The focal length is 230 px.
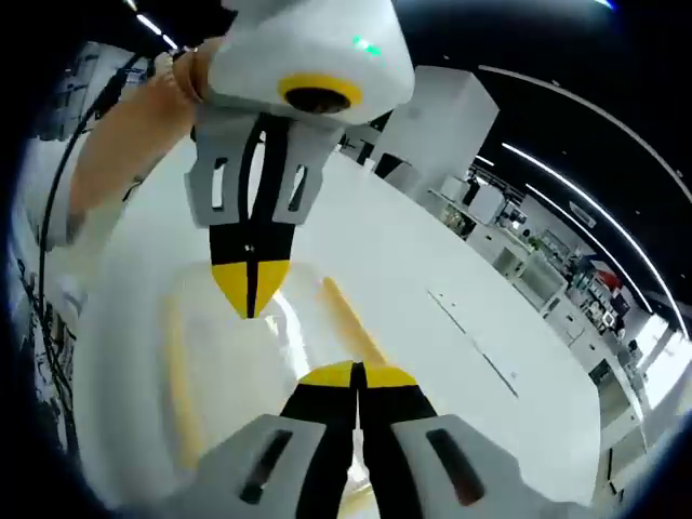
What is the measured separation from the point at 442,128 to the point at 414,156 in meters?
0.572

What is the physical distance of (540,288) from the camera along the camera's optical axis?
1.589 meters

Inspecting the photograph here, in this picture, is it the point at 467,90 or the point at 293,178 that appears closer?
the point at 293,178

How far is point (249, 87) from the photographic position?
0.161 ft

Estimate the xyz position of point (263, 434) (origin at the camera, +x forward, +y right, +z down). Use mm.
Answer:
(47, -27, 49)

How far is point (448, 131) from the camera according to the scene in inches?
97.82

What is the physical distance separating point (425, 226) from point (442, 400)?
0.737 metres

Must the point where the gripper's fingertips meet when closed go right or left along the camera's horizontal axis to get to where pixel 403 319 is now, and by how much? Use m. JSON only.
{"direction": "right", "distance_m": 0.060}

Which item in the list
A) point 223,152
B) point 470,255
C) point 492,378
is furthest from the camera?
point 470,255

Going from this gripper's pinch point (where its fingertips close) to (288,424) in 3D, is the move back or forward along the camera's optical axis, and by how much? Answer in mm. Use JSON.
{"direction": "back", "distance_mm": 73}

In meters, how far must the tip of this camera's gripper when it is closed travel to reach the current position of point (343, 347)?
0.140

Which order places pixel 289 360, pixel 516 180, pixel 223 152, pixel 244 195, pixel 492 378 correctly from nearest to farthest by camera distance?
pixel 223 152
pixel 244 195
pixel 289 360
pixel 492 378
pixel 516 180

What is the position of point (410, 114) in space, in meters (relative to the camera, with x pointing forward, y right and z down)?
(2.796, 0.764, -2.209)

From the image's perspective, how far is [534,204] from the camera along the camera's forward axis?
4.437 m

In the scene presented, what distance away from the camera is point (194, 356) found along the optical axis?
16.1 cm

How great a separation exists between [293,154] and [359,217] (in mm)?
531

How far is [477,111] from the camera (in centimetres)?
245.1

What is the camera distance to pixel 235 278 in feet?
0.373

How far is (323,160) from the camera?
0.386ft

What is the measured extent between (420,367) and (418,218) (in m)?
0.759

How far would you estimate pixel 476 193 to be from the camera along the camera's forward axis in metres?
2.479

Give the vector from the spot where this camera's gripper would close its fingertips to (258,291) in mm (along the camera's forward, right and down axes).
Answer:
(0, -71, -38)

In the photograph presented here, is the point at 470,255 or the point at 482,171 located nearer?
the point at 470,255

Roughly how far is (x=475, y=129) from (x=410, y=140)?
106.6cm

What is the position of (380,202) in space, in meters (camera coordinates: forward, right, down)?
(0.864, 0.083, -0.235)

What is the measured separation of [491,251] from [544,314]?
87.2cm

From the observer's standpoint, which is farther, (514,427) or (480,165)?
(480,165)
